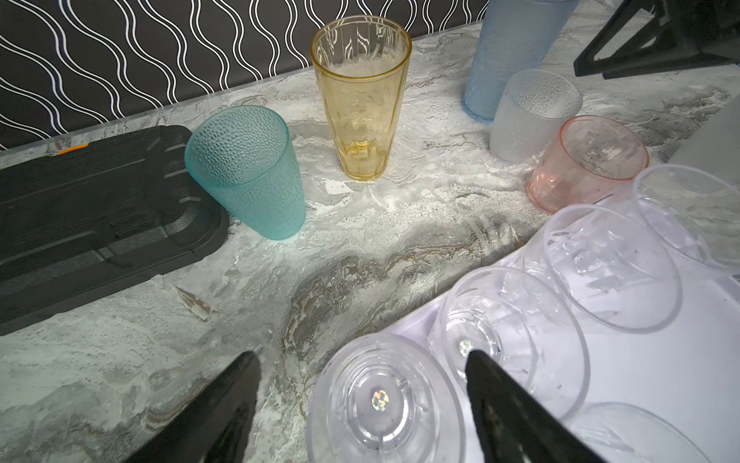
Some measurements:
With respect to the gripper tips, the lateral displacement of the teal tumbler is 0.11 m left.
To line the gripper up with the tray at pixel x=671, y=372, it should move 0.26 m right and 0.12 m down.
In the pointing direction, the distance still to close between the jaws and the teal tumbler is 0.18 m.
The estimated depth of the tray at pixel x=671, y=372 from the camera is 0.22 m.
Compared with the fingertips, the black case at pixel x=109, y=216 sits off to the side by 0.22 m left.
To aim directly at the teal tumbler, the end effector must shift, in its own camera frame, up.
